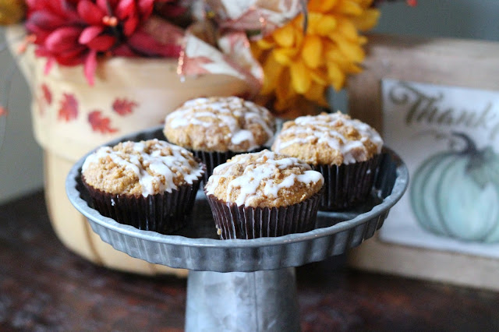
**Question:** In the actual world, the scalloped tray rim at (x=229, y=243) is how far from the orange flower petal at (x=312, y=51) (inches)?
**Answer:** 9.0 in

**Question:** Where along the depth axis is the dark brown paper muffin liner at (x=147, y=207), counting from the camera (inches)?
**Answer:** 21.3 in

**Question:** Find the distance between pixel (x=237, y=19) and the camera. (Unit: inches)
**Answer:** 25.2 in

